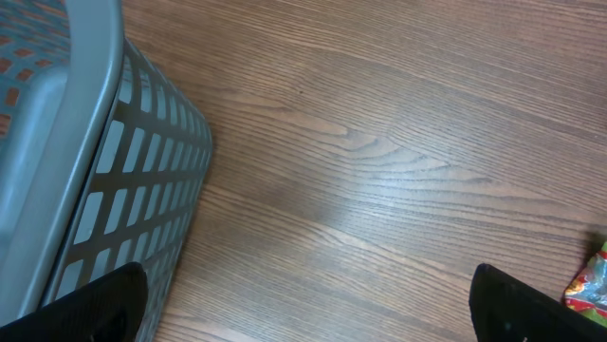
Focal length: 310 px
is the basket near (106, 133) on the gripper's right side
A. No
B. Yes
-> A
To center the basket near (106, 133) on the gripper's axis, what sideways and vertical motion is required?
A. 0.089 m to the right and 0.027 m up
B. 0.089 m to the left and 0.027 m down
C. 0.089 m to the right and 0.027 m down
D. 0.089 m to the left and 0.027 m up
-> D
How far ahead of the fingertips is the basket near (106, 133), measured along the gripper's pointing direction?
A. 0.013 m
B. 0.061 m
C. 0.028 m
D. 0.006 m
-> B
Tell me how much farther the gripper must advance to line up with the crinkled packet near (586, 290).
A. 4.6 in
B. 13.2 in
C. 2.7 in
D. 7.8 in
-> D
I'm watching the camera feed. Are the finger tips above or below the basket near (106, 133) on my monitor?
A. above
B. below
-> B
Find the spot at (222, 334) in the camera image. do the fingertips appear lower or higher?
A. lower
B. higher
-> B
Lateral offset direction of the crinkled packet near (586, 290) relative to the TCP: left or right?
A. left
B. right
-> B
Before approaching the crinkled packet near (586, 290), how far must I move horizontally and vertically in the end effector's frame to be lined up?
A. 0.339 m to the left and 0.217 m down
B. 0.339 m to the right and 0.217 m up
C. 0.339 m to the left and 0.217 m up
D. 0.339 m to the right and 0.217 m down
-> D
